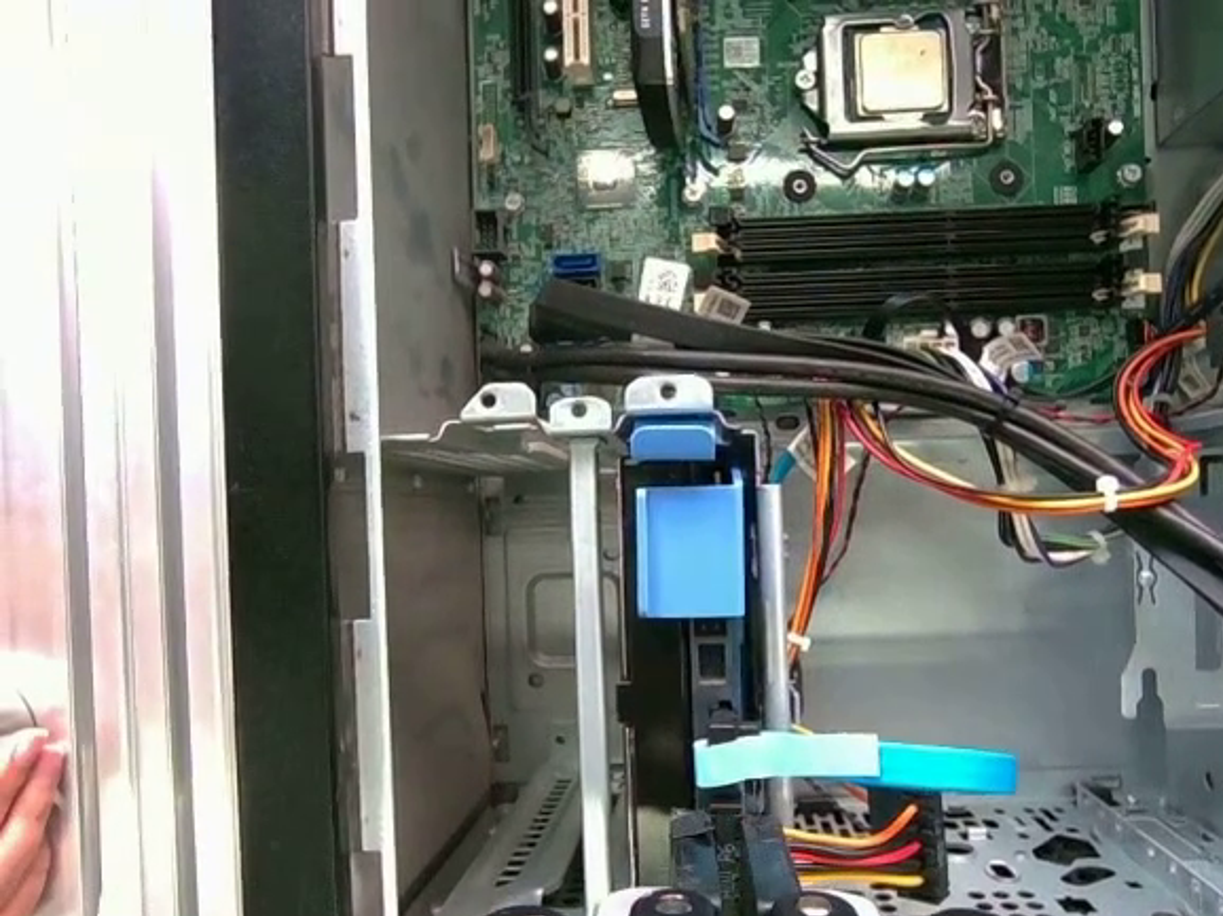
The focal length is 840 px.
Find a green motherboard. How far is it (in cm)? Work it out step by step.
Pixel: (1069, 51)
Opposite edges: (476, 172), (1146, 155)
Span in the image = sqrt((1146 - 476)**2 + (172 - 155)**2) = 670 px
Actual span ~ 24.5 cm
Depth = focal length * actual span / span in the image = 840 * 24.5 / 670 = 30.7 cm
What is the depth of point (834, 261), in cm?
29.9
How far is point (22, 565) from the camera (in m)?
0.336
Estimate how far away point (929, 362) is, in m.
0.248
